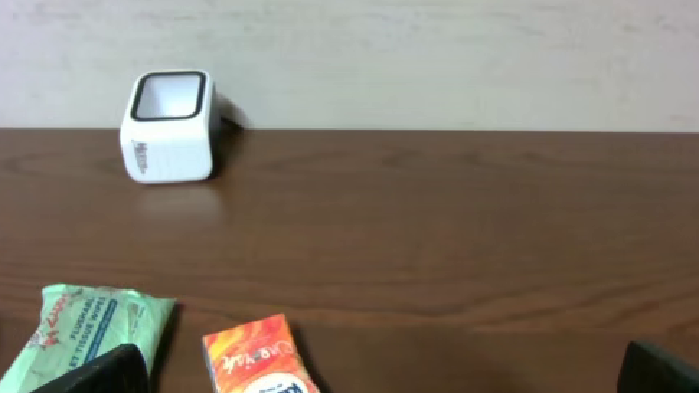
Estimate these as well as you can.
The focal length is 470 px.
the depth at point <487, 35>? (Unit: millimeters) Roughly 531 mm
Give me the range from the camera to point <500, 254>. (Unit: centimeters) Roughly 38 cm
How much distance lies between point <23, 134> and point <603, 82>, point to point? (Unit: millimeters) Roughly 732 mm
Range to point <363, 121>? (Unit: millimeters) Roughly 599 mm
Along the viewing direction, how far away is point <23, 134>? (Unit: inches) Roughly 25 in
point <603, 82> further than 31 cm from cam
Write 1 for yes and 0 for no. 1
